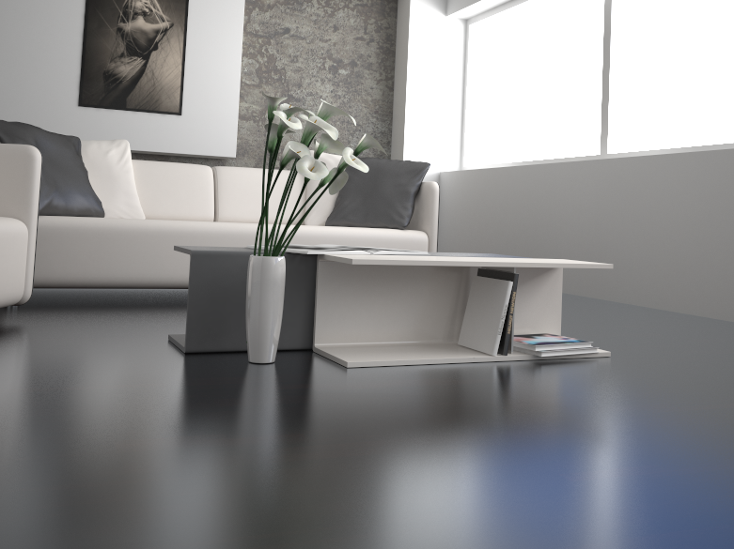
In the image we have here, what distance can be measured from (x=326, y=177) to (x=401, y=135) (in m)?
4.70

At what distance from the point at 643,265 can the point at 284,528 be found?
3917 mm

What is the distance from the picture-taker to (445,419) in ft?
6.18

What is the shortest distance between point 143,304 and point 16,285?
31.7 inches

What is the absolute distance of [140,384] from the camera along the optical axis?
2.14 metres

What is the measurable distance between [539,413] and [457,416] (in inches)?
8.1

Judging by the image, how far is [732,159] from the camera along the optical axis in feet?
13.3

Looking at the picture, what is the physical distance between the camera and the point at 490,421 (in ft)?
6.14

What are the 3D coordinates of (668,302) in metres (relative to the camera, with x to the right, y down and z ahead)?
(1.66, 0.16, 4.53)

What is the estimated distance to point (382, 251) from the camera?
282 cm

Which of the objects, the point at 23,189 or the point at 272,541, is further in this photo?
the point at 23,189

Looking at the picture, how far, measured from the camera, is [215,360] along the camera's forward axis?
2.50 metres

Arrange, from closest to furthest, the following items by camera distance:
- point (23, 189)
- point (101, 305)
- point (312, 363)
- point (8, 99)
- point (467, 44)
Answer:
point (312, 363), point (23, 189), point (101, 305), point (8, 99), point (467, 44)

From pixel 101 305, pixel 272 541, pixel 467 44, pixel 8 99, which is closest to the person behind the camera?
pixel 272 541

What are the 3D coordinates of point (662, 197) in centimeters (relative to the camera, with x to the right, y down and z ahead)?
(166, -43, 456)

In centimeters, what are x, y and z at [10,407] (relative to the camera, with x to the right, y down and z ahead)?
(-76, 28, 186)

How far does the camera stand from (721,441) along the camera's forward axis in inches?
69.5

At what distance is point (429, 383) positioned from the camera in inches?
89.7

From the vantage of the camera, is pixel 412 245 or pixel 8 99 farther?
pixel 8 99

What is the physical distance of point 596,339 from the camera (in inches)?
129

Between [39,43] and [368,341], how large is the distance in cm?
441

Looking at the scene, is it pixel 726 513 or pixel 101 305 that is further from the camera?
pixel 101 305

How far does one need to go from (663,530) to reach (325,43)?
248 inches
